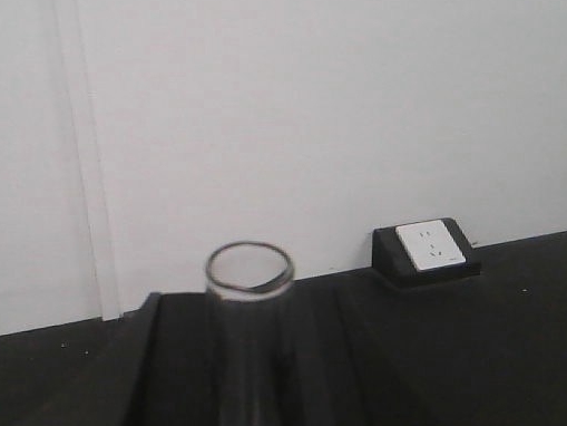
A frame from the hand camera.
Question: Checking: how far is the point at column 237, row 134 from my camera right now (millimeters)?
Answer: 782 mm from the camera.

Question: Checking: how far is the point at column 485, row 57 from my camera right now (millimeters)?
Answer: 882 mm from the camera.

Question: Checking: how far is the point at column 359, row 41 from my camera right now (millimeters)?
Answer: 799 mm from the camera.

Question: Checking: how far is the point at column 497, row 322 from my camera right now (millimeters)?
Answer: 784 mm from the camera.

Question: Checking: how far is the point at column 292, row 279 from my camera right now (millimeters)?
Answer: 102 mm from the camera.

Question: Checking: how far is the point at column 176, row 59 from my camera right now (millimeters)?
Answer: 716 mm from the camera.

